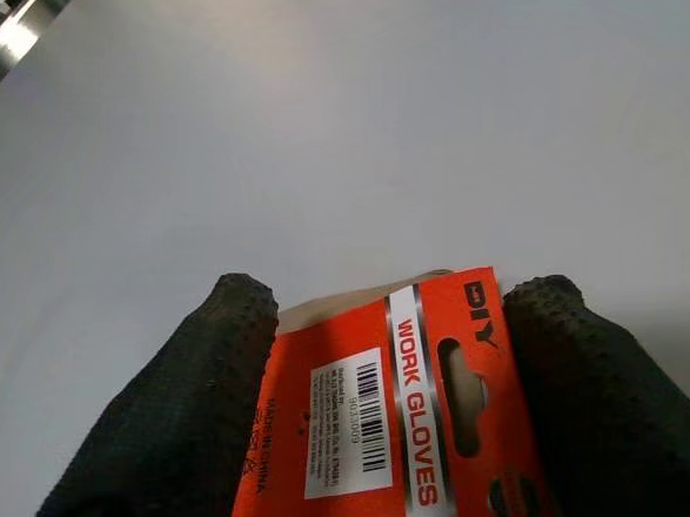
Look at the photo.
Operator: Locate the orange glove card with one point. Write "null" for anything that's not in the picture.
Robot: (x=403, y=442)
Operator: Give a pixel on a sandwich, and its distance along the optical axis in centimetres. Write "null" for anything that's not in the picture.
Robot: null
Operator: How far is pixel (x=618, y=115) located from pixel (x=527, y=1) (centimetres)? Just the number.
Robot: 6.9
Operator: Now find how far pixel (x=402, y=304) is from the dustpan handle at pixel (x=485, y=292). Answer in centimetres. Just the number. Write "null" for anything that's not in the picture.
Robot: null
